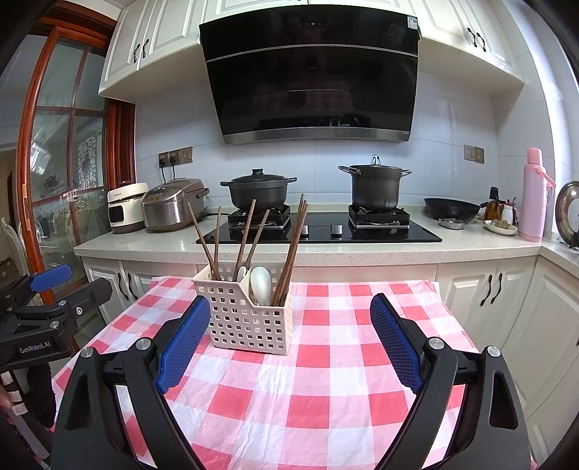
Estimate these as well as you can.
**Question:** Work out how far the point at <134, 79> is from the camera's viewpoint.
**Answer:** The camera is 98.4 centimetres from the point at <134, 79>.

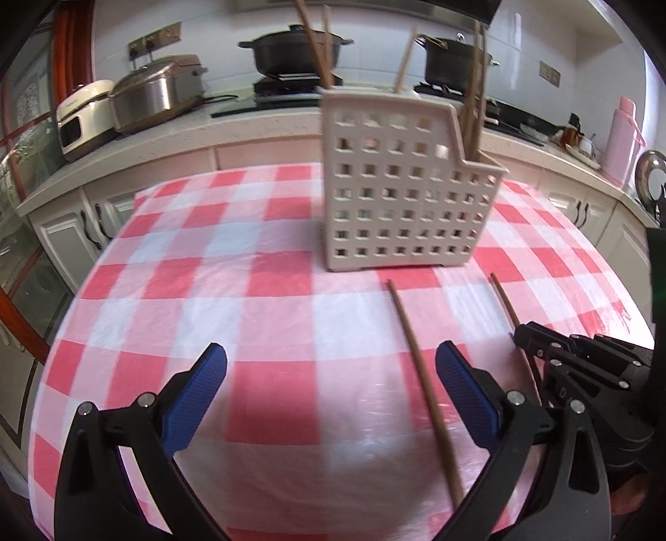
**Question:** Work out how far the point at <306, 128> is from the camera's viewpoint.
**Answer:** The camera is 36.6 centimetres from the point at <306, 128>.

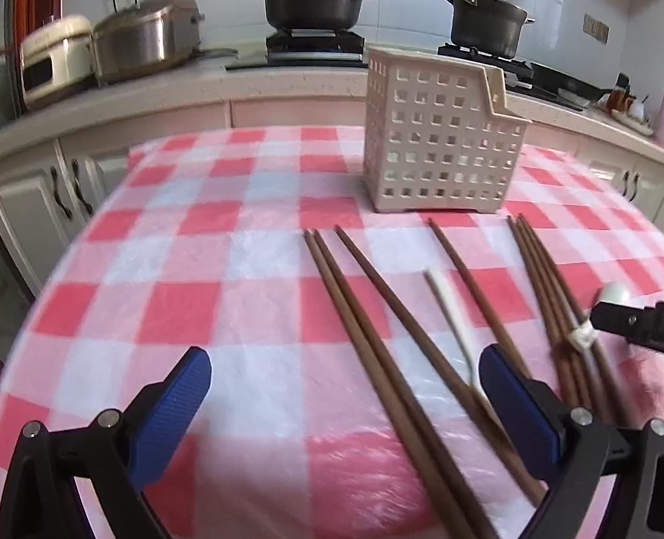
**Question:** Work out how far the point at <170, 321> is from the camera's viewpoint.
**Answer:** The camera is 19.8 centimetres from the point at <170, 321>.

